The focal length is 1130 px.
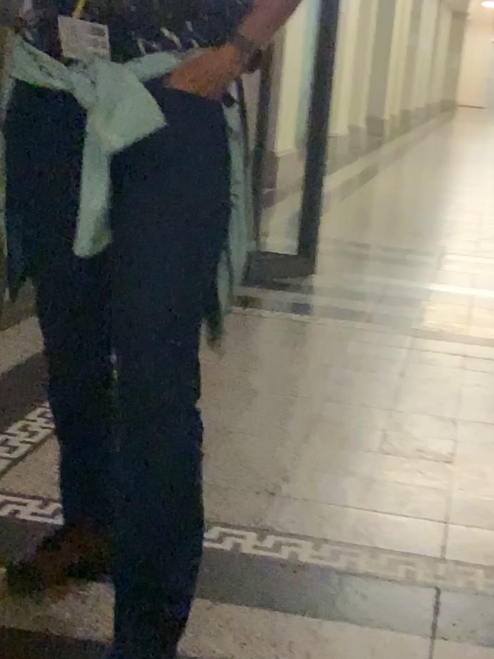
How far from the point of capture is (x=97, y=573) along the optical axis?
82.6 inches

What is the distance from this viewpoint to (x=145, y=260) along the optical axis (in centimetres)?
174

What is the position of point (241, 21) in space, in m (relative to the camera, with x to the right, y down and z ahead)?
(-0.01, -0.48, 1.75)

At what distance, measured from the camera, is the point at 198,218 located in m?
1.70

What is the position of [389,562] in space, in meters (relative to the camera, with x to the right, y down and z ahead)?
(0.29, 0.48, 2.29)

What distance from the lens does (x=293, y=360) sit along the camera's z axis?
373cm

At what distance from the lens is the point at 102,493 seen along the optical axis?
209cm

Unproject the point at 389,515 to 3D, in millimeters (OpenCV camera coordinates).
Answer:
(322, 418, 2527)

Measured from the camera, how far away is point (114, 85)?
162cm

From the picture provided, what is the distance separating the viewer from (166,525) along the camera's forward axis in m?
1.74

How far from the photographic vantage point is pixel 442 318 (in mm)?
4506

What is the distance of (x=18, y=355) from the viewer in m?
3.41
